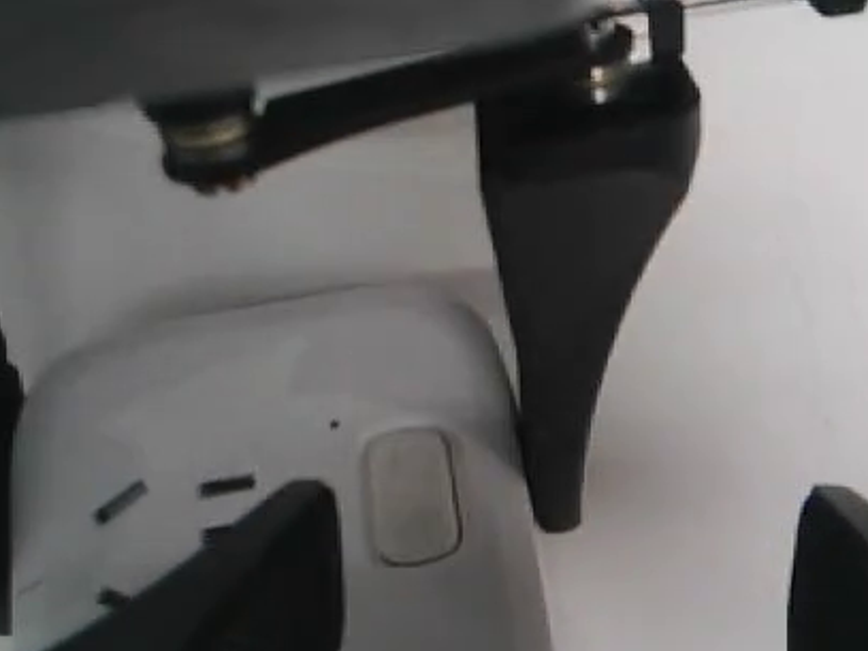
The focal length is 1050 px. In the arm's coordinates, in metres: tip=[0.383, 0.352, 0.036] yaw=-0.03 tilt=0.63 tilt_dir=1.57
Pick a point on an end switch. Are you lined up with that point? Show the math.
End switch: pixel (412, 498)
Going straight down, the gripper lands at: (564, 615)
Offset right in the picture ~ -0.021 m
Offset up in the picture ~ 0.015 m
Picture right, in the arm's axes = (cos(yaw), sin(yaw)) = (cos(-0.03), sin(-0.03)) = (1.000, -0.030)
Picture up, in the arm's axes = (-sin(yaw), cos(yaw)) = (0.030, 1.000)
Move = offset right * picture right + offset up * picture up = -0.021 * (1.000, -0.030) + 0.015 * (0.030, 1.000) = (-0.021, 0.016) m
Goal = tip + move = (0.383, 0.352) + (-0.021, 0.016) = (0.362, 0.368) m
Distance to move = sqrt((-0.021)**2 + 0.016**2) = 0.026 m
Lined up (within 0.02 m)? 0.026 >= 0.02, so no
